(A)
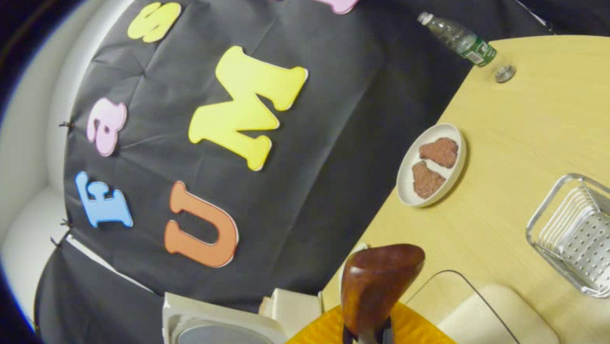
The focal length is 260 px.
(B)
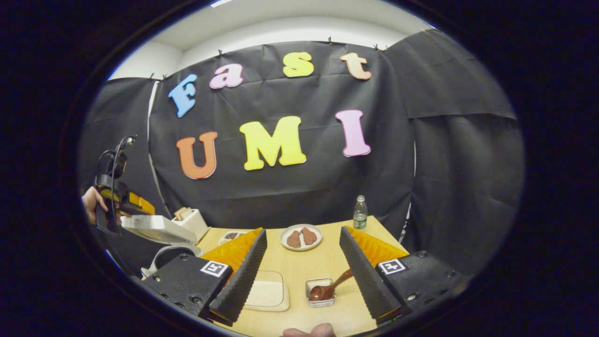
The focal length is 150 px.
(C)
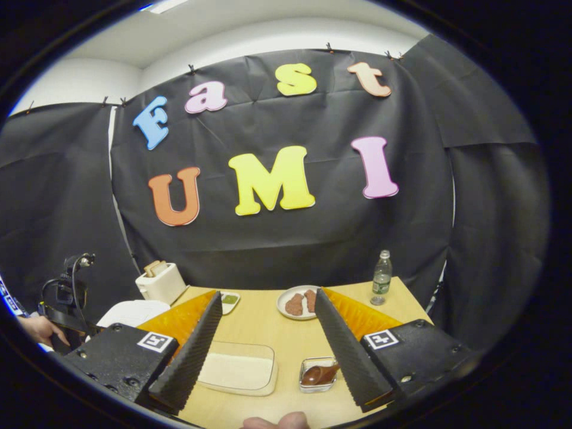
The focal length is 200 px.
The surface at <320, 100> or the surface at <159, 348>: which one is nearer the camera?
The closer one is the surface at <159, 348>.
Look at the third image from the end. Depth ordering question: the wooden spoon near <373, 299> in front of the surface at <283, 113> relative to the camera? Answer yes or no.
yes
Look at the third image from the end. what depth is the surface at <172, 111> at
Roughly 0.747 m.
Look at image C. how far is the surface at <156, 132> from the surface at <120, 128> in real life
approx 0.316 m
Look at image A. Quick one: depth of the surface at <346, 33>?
0.607 m from the camera.
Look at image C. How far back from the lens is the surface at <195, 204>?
0.838 m or so.
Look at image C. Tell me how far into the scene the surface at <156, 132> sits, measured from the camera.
The surface at <156, 132> sits about 0.767 m away.
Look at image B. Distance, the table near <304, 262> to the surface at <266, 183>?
Around 0.513 m.
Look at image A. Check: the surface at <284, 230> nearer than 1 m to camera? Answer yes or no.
yes
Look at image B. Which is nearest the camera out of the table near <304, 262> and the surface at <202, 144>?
The table near <304, 262>, by the look of it.
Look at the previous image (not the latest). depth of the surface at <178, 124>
Close to 0.703 m.
